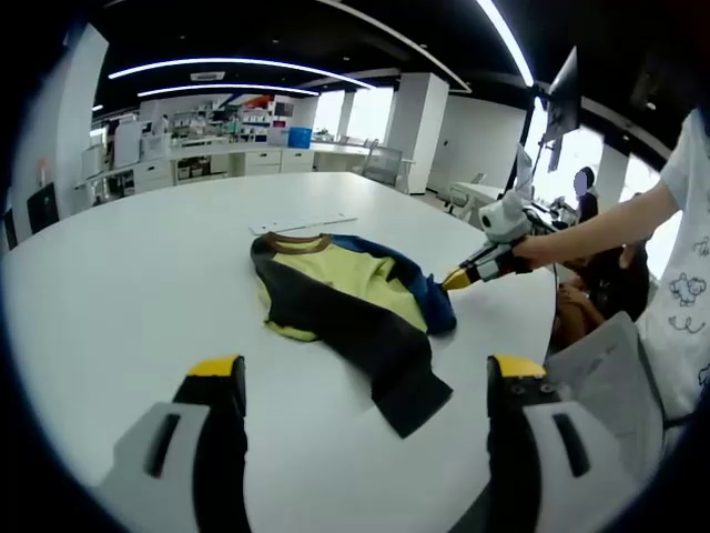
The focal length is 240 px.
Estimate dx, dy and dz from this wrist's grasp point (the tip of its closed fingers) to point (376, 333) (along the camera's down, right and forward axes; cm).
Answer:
(3.3, 1.7, 13.7)

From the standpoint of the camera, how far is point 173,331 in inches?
8.77

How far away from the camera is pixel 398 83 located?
4.35 meters

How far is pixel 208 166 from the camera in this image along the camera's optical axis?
3.67m

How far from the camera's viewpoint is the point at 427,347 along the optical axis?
26.1cm

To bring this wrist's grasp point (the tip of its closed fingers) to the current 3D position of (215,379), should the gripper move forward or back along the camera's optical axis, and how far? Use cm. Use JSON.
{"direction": "back", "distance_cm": 5.0}

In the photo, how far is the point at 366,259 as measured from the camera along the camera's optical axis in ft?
1.50

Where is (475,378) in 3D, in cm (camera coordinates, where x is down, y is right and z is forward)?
(15.6, 14.9, 26.0)

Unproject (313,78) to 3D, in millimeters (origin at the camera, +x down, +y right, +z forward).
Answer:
(-5079, -1413, 4948)

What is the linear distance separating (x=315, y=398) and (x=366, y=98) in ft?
21.73

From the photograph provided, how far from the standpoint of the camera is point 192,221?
0.48 m

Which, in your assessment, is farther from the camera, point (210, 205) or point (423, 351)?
point (210, 205)

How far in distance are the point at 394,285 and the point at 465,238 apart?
0.46 metres

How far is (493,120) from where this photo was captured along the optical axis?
3784mm

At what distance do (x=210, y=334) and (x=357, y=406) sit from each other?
7.92 inches

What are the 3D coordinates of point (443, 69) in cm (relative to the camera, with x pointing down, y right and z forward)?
(-341.6, 141.1, 295.6)

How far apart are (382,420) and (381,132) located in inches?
234.81

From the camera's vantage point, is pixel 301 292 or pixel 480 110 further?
pixel 480 110

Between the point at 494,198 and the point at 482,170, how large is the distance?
3010 mm

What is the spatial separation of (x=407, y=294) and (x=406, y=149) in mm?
4520

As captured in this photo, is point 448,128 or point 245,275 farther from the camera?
point 448,128

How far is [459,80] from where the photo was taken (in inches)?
129.24

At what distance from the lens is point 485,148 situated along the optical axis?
4117 mm

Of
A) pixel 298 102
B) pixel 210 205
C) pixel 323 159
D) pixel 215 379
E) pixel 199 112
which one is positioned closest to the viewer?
pixel 215 379

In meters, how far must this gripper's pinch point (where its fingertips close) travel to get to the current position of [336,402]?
0.13

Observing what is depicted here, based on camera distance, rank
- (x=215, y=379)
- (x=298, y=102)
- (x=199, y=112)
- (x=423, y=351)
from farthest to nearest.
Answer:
(x=298, y=102) → (x=199, y=112) → (x=423, y=351) → (x=215, y=379)

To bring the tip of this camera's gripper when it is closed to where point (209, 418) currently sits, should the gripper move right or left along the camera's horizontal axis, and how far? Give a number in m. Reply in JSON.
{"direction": "left", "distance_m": 0.050}
